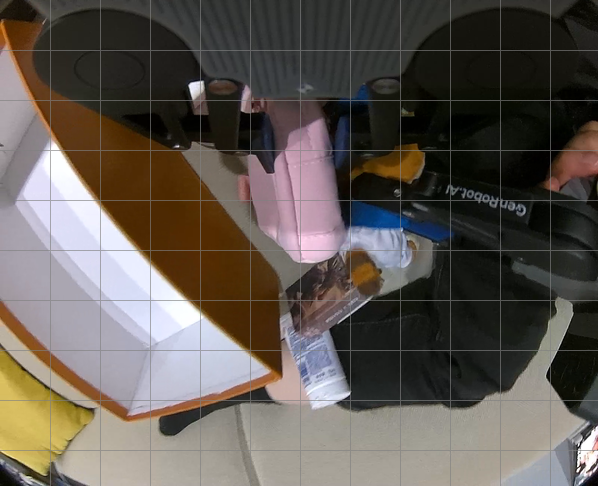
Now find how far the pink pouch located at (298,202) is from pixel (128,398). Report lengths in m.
0.283 m.
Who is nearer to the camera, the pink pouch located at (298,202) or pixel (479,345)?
The pink pouch located at (298,202).
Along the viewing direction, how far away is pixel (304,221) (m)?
0.142 m.
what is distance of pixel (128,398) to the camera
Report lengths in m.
0.219 m.
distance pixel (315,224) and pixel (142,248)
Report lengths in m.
0.089 m.
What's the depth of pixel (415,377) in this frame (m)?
0.224 m.
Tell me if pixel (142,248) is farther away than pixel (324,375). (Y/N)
N.
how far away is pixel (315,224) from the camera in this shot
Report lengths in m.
0.142 m.
